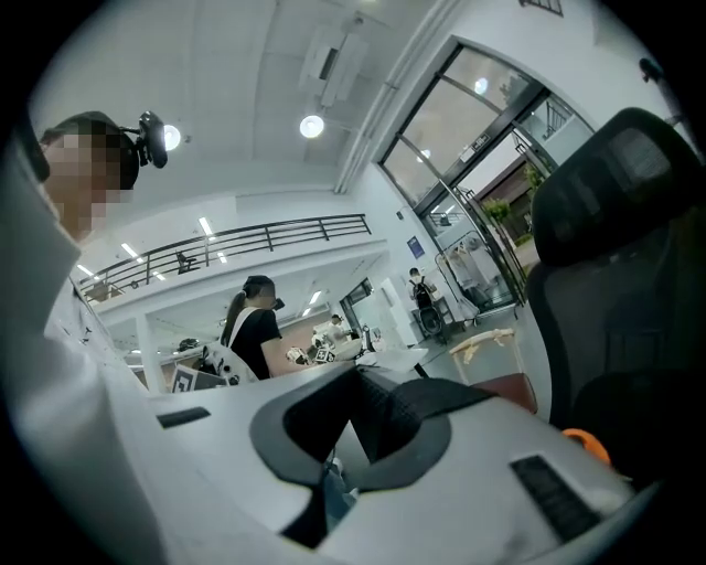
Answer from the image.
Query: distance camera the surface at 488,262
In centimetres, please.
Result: The surface at 488,262 sits about 229.1 cm away.
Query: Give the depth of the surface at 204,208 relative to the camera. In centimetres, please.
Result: It's roughly 373.1 cm from the lens.
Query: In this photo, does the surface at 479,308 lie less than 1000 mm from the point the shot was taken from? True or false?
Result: false
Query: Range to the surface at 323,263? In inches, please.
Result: Its depth is about 133.1 in.
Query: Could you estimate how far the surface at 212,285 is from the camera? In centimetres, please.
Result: 235.9 cm or so.
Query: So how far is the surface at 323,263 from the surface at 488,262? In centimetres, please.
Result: It comes to 300.5 cm.
